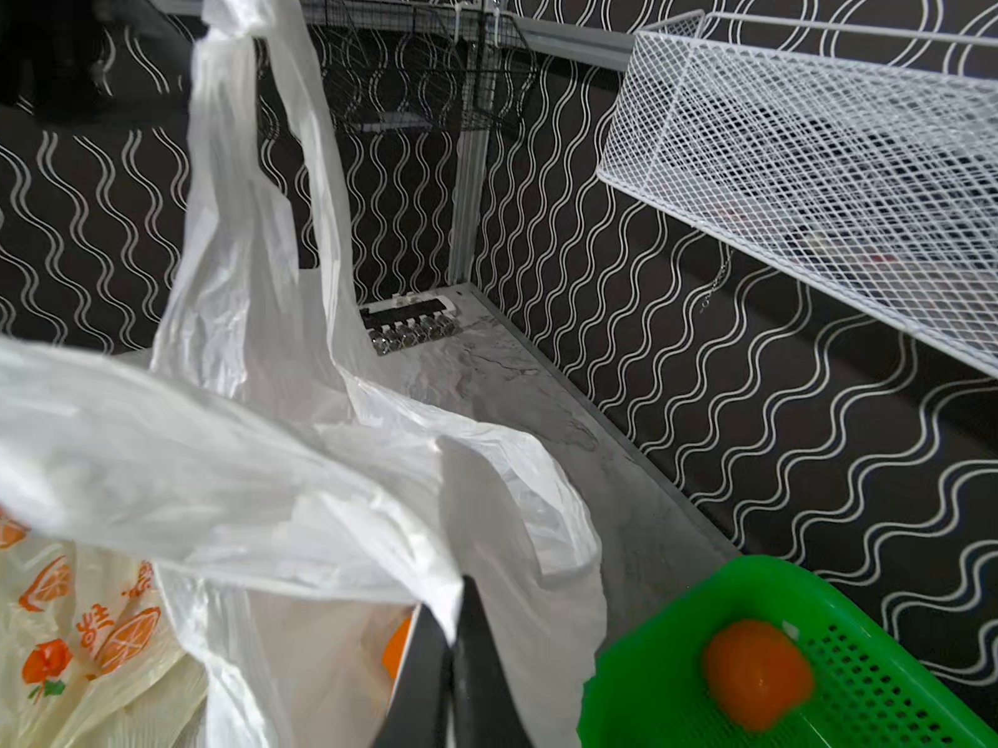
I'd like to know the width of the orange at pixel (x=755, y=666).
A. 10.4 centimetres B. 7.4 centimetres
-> B
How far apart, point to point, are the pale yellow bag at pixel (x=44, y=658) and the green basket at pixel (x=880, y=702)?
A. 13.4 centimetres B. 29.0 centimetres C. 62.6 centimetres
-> C
